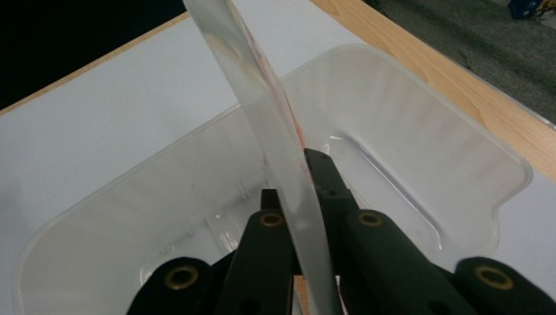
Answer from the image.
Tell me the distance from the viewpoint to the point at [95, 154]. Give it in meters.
0.278 m.
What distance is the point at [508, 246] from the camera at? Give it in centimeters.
20.1 cm.
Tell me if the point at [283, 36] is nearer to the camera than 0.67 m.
Yes.
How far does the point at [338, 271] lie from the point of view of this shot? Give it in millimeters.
73 mm.
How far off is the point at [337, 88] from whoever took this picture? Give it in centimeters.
21.3 cm.
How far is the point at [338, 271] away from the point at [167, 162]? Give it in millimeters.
126 mm.
